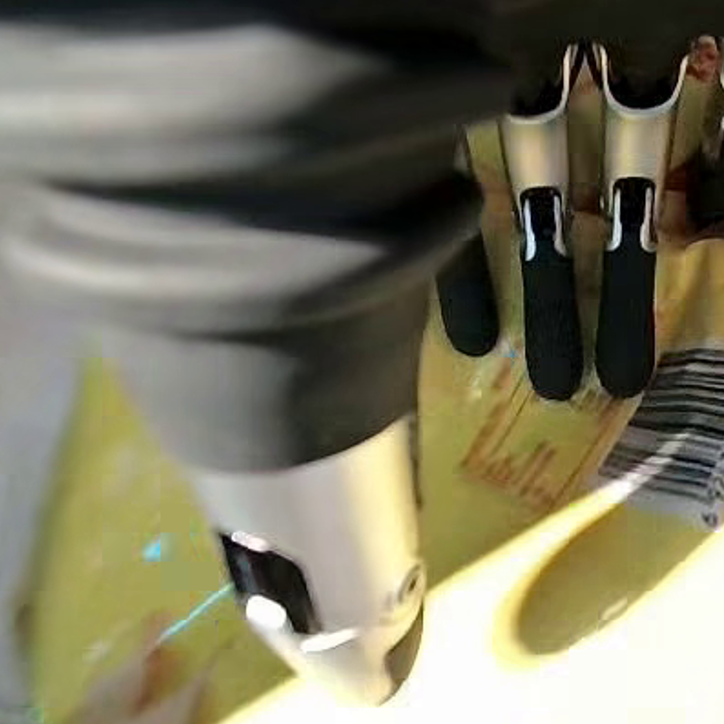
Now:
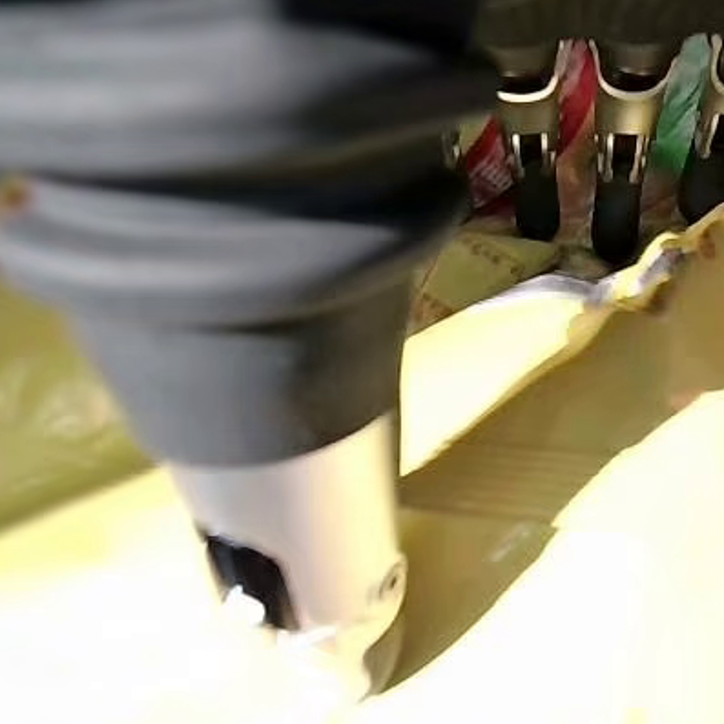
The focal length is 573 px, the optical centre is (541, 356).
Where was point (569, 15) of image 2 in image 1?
on the gripper
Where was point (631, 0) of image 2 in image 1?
on the gripper
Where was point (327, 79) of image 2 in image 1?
on the gripper
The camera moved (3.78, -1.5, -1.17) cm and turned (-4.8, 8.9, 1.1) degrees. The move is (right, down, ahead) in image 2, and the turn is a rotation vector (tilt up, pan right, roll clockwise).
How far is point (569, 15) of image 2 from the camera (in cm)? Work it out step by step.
Match in image 1: it moves with the camera, so can't triangulate
Estimated depth: about 6.8 cm
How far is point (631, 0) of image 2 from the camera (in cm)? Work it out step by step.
Match in image 1: it moves with the camera, so can't triangulate
Estimated depth: about 6.8 cm
